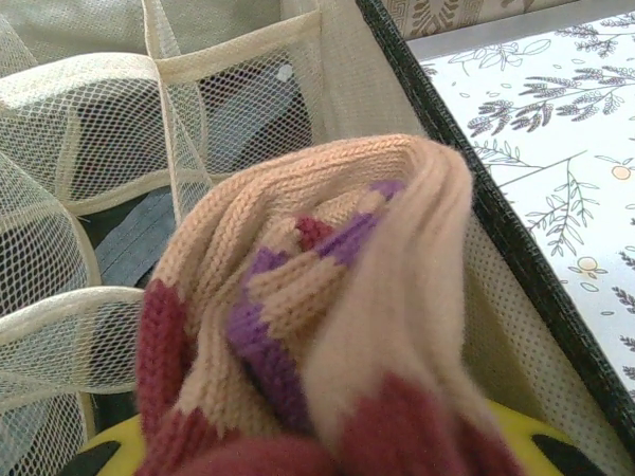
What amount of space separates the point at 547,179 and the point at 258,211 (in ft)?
0.561

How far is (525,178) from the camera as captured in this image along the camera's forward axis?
19.8 cm

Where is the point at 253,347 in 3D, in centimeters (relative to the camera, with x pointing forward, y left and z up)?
(7.1, 1.1, -1.9)

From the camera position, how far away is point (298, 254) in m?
0.076

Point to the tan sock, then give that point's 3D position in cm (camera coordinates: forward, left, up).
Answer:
[325,305], at (7.3, -0.1, -1.2)

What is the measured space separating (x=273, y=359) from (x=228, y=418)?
0.47 inches

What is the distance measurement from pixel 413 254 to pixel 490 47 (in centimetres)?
22.3

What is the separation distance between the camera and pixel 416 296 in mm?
69

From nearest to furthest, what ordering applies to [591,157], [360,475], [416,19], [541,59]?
[360,475] → [591,157] → [541,59] → [416,19]

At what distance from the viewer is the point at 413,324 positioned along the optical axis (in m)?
0.068

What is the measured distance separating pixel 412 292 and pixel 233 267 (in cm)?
3.4

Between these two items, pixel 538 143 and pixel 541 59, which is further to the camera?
pixel 541 59

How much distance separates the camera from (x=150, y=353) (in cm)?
7.3

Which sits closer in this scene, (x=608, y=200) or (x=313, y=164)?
(x=313, y=164)

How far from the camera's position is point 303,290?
0.072m

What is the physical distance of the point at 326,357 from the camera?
69 millimetres

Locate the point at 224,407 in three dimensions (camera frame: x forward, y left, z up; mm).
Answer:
(68, 16, -28)

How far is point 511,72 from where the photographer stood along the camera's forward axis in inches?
9.12
